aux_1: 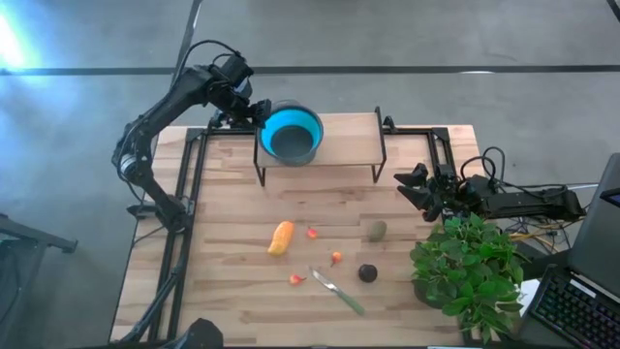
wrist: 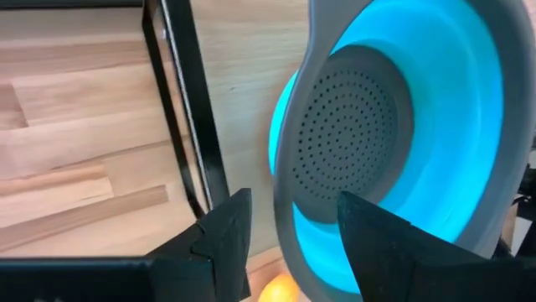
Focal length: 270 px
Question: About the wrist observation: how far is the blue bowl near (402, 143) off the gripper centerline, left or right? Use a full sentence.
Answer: The off-center distance of the blue bowl near (402, 143) from the gripper centerline is 10.5cm to the right.

